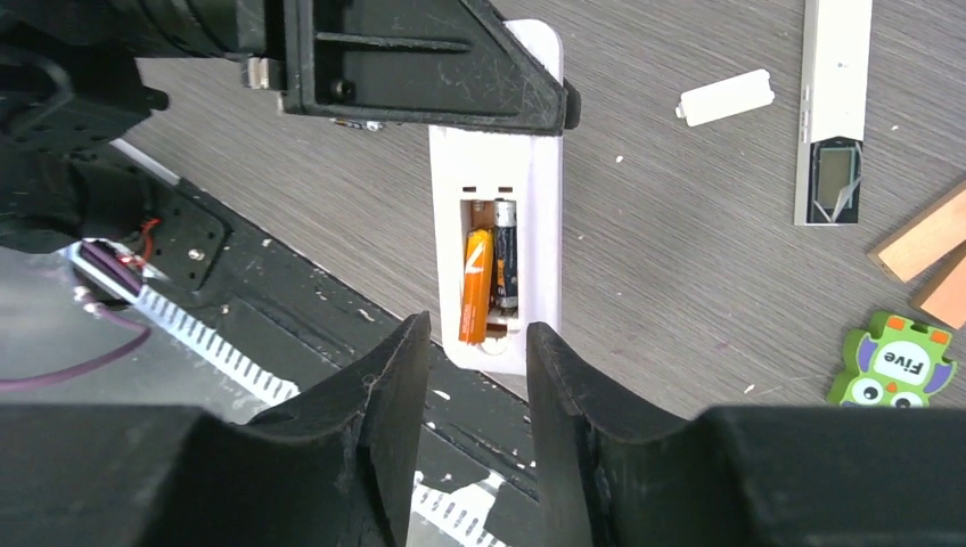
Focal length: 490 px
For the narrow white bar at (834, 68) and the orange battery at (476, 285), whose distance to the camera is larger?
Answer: narrow white bar
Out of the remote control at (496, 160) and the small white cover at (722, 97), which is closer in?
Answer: remote control
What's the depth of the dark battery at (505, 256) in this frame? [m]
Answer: 0.183
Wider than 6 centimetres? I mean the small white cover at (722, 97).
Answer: No.
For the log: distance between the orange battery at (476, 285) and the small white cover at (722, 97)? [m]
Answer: 0.256
